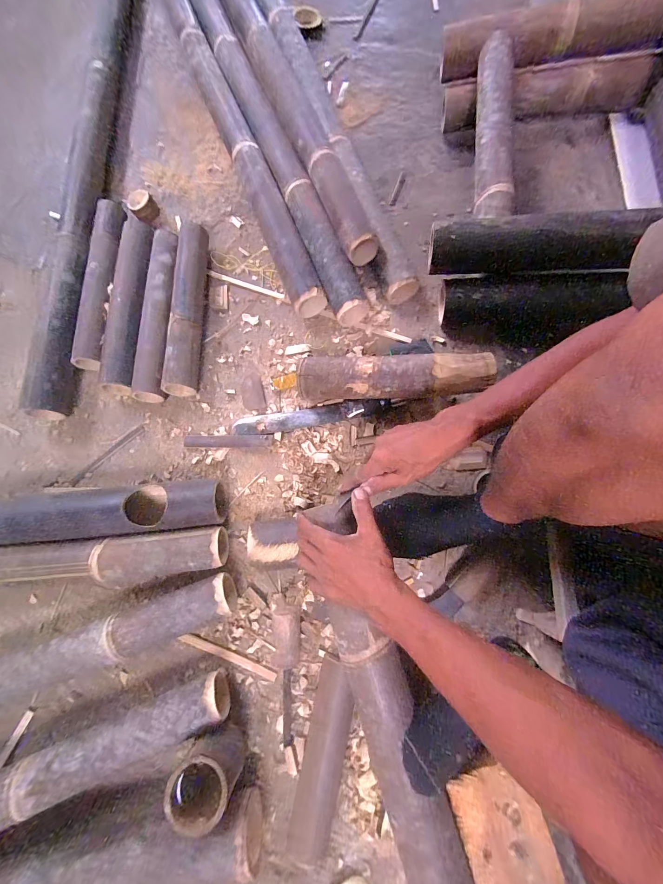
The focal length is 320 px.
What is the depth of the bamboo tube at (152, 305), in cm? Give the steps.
Endpoints: (160, 228), (148, 402)
True span ≈ 34.7 cm
Span in pixels = √((160 − 148)² + (402 − 228)²) = 174 px
Distance from the camera = focal length × true span ÷ span in pixels = 320 × 34.7 ÷ 174 = 63.8 cm
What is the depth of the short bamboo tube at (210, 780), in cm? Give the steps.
Endpoints: (232, 724), (177, 833)
True span ≈ 16.6 cm
Span in pixels = √((232 − 177)² + (833 − 724)²) = 122 px
Distance from the camera = focal length × true span ÷ span in pixels = 320 × 16.6 ÷ 122 = 43.5 cm
